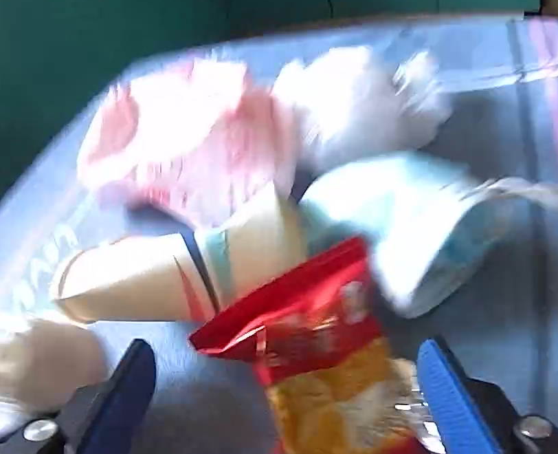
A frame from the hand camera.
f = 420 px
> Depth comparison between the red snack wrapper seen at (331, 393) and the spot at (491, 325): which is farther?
the spot at (491, 325)
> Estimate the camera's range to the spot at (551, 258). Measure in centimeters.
16.0 cm
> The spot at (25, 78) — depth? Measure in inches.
30.0 in
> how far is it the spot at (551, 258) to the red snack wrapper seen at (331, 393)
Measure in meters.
0.116 m
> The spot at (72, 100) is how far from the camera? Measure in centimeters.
90.8 cm
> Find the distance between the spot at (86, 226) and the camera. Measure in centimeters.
27.4 cm
